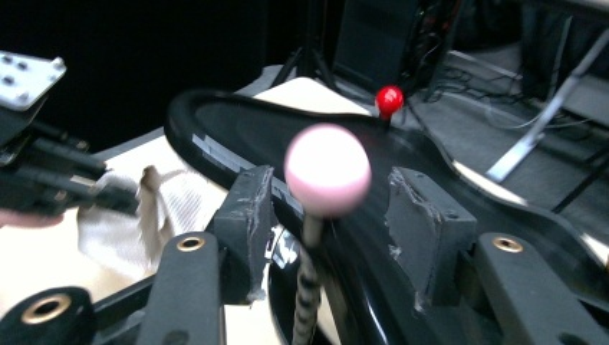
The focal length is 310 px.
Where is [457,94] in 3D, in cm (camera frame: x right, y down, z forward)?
(92.8, -47.2, 188.0)

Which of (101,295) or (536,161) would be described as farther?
(536,161)

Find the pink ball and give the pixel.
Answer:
(328,168)

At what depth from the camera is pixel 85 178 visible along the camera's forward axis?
9.99 inches

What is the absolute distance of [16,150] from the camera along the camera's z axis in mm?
211

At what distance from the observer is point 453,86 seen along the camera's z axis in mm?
1929

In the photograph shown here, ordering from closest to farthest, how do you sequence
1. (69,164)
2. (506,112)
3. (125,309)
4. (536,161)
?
(125,309) → (69,164) → (536,161) → (506,112)

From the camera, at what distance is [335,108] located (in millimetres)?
588

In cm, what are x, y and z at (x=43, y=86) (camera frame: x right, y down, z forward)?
(-16.4, -5.4, 19.5)

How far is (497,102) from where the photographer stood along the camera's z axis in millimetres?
1824

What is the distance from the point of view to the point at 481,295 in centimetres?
6.6

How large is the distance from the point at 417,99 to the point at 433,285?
189.8 cm

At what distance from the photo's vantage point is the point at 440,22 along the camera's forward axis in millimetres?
1730

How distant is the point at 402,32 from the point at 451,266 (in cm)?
160.3

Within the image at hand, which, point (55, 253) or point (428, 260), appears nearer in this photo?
point (428, 260)

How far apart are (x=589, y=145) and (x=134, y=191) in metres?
2.086

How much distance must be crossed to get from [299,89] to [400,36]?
1.082 m

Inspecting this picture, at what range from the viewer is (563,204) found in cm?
111.2
